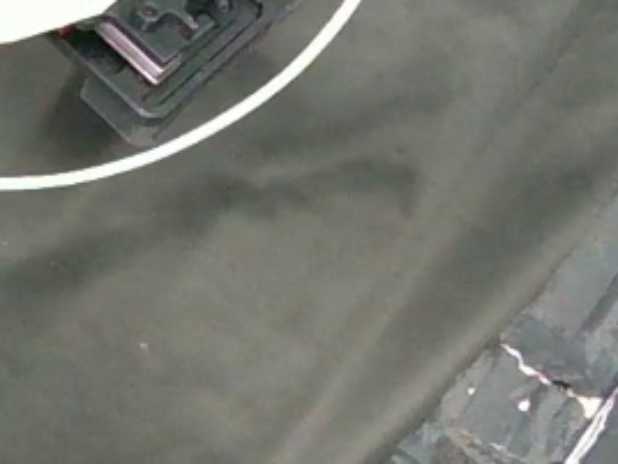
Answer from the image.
> Distance of the spot at (333, 458) from the lens? Answer in inches.
About 14.0 inches
> Distance of the spot at (250, 460) from the lens? Answer in inches.
About 13.7 inches
> Distance of the spot at (614, 144) from the lens? Answer in inches.
About 15.1 inches
> Distance of the spot at (121, 47) from the lens? Answer in inches.
About 9.4 inches
> Distance of the spot at (510, 358) from the lens? Answer in inches.
About 14.6 inches
